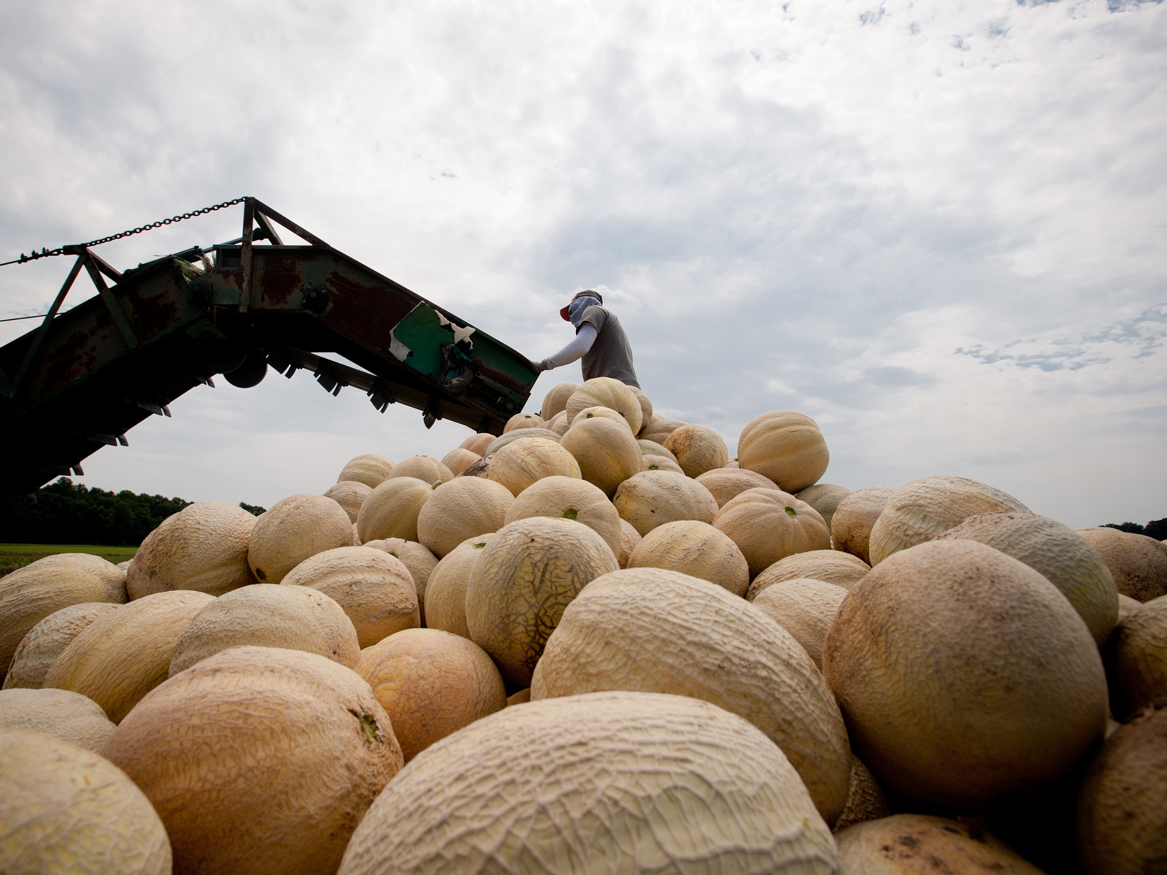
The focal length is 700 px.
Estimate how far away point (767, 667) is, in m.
1.63
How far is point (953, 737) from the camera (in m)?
1.54
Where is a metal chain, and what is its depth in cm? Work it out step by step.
Location: (127, 232)
Edge pixels: (17, 262), (242, 200)
Size in the image = √((242 - 17)² + (262 - 200)²) = 233 px
Physical size ≈ 125.9 cm
Distance from the camera = focal length · physical size / size in the image = 700 · 125.9 / 233 = 378.2 cm
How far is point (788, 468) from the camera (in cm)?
333.5
